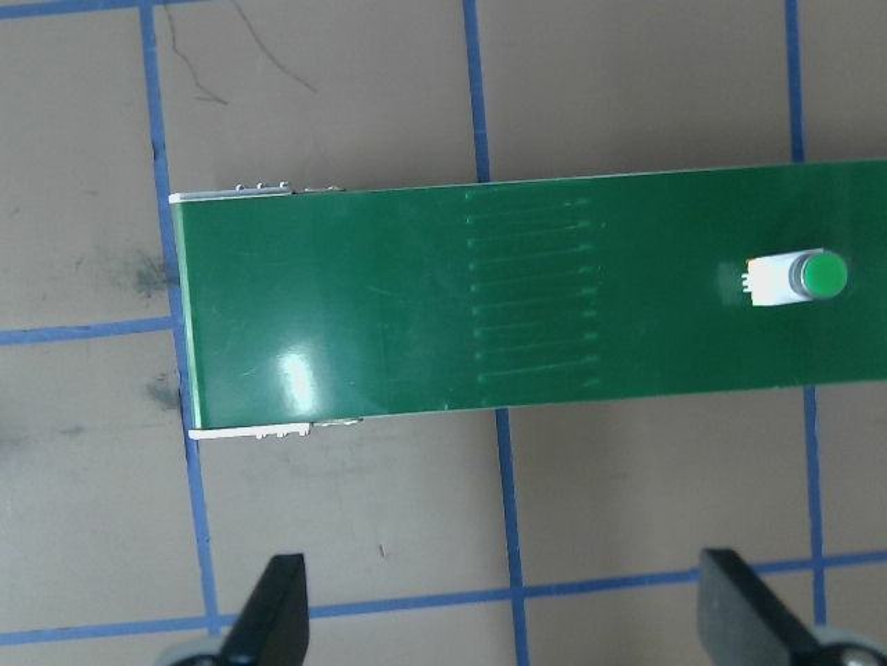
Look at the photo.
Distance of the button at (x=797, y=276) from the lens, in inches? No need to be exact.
Maybe 15 inches.
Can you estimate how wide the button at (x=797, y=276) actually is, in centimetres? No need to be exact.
Roughly 3 centimetres.
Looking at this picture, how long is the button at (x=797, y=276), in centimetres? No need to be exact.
6 centimetres, roughly.
